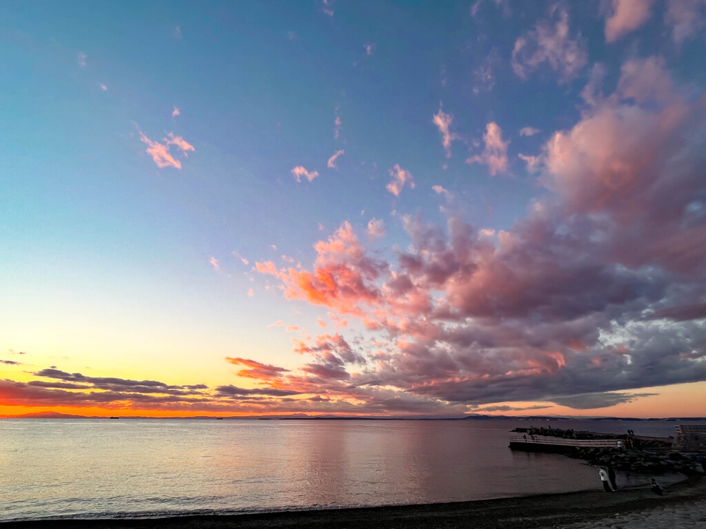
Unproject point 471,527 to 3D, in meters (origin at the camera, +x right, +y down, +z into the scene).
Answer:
(6.89, 15.32, 22.33)

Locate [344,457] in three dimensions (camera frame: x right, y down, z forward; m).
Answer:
(-1.50, 33.77, 66.94)

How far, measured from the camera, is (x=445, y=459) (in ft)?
214

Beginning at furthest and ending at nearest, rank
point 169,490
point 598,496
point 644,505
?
point 169,490 > point 598,496 > point 644,505

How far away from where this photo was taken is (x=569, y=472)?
47.8 metres

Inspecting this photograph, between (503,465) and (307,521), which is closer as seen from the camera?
(307,521)

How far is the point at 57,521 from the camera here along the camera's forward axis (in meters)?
25.1

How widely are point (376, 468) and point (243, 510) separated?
1102 inches

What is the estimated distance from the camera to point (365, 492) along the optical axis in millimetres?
35531

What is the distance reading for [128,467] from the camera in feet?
171

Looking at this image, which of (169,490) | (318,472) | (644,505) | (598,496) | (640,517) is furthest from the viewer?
(318,472)

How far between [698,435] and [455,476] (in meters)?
45.7

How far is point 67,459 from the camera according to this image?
61.9 m

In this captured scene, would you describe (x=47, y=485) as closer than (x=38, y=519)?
No

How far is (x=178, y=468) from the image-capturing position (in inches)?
2052

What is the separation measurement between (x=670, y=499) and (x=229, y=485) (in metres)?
37.5

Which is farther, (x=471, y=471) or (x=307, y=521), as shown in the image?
(x=471, y=471)

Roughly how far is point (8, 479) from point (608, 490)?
198 feet

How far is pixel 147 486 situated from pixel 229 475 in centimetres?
994

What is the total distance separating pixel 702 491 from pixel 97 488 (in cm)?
5303

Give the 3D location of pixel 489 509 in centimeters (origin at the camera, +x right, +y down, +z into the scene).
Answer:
(980, 1764, 2759)

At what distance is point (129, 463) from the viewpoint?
56.9 meters

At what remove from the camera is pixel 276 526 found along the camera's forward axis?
942 inches
